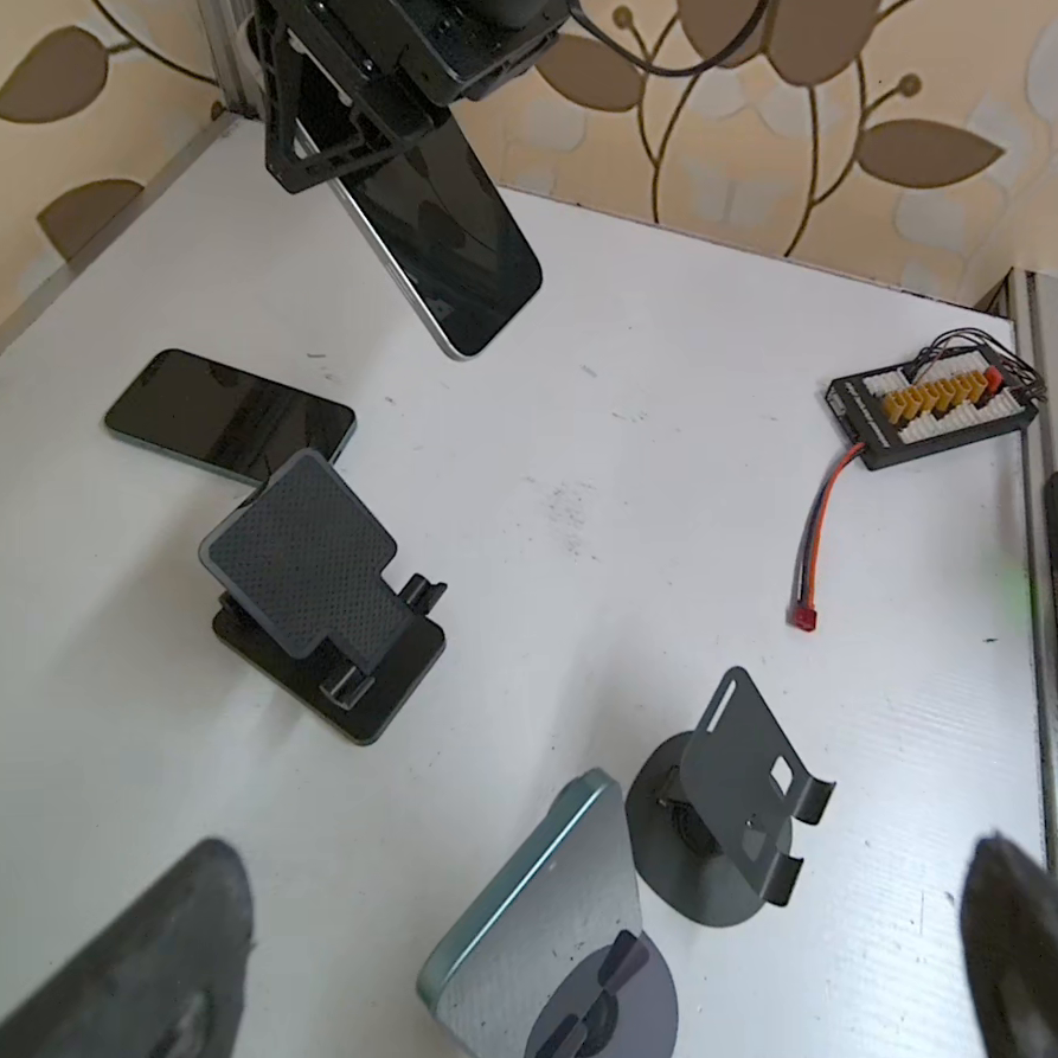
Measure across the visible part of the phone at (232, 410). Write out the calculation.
Actual span ≈ 6.8 cm
Opposite edges: (213, 469), (246, 372)
Apparent span = √((246 − 213)² + (469 − 372)²) = 102 px
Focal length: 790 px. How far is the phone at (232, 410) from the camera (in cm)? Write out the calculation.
Depth = focal length × actual span ÷ apparent span = 790 × 6.8 ÷ 102 = 52.7 cm
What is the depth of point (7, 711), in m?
0.405
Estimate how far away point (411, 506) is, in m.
0.496
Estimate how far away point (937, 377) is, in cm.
57.7
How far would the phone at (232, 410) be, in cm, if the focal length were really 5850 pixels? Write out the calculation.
Depth = focal length × actual span ÷ apparent span = 5850 × 6.8 ÷ 102 = 390.0 cm
